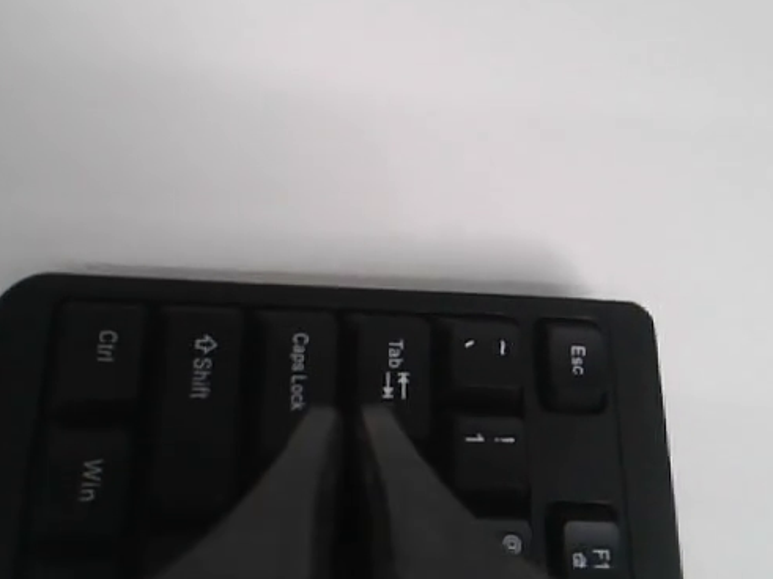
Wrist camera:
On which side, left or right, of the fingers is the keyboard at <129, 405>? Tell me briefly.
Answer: The answer is left.
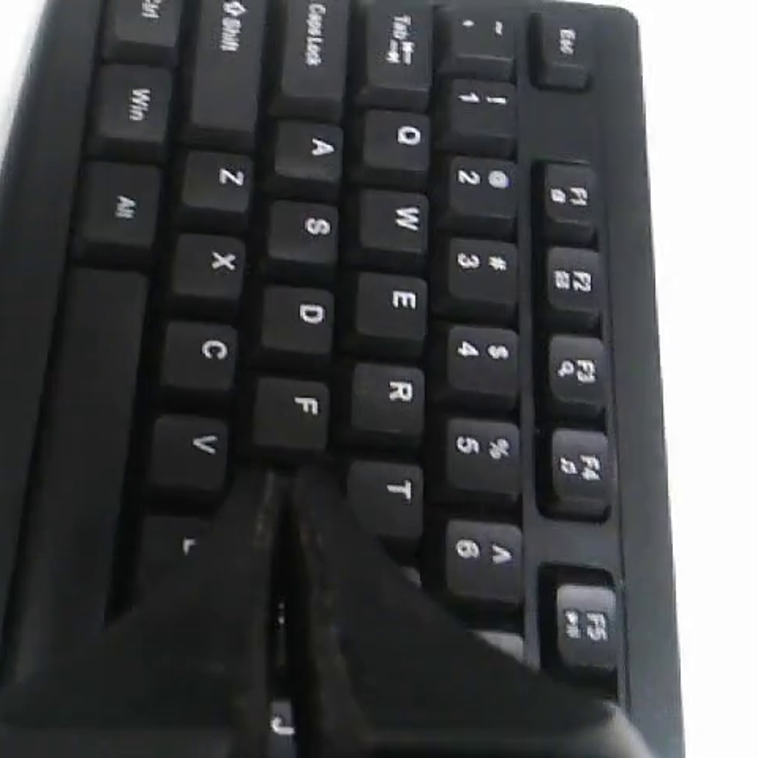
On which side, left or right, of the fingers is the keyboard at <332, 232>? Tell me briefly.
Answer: The answer is right.
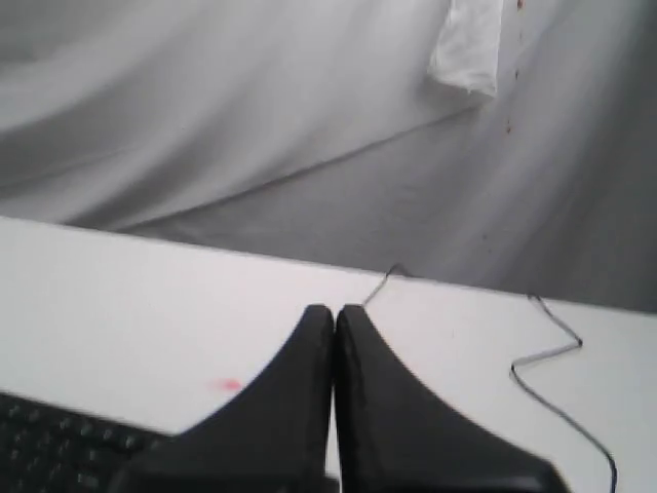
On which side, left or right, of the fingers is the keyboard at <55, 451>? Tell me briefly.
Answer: The answer is left.
